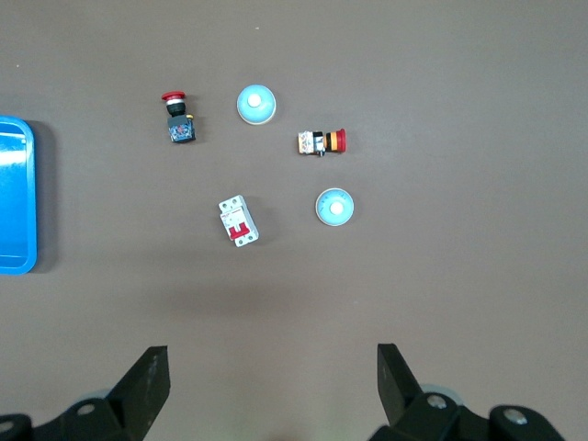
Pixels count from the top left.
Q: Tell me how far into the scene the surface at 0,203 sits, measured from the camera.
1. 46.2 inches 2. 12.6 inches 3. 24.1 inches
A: 3
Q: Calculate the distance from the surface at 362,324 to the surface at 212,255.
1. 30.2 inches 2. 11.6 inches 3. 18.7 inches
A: 2
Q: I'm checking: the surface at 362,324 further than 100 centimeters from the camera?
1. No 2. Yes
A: 1
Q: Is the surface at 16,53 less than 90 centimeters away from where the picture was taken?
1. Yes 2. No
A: 1
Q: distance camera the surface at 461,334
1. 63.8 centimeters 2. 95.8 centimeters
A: 1
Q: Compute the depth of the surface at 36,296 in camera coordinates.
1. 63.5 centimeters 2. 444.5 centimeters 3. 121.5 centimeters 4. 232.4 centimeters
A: 1
